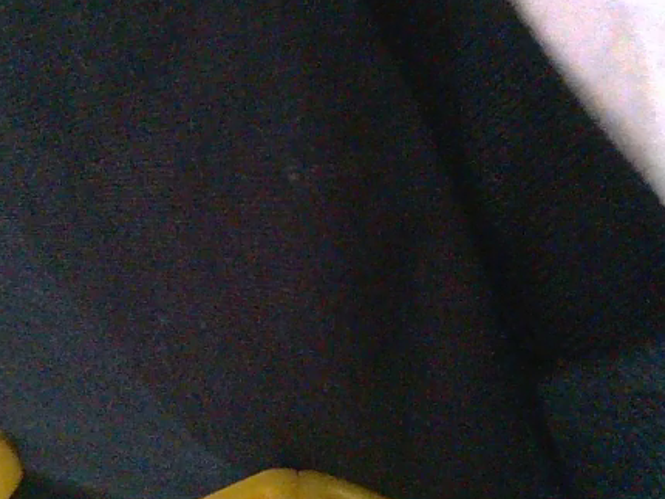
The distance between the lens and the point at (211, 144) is 80 millimeters.
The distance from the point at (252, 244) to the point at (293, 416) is 27 millimeters.
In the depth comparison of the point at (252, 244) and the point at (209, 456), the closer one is the point at (252, 244).
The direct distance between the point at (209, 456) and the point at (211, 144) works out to 56 millimeters.
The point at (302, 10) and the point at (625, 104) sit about 35 millimeters from each other.
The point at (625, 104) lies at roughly 56 millimeters from the camera.
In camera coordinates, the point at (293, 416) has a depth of 89 millimeters.
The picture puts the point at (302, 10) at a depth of 68 millimeters.
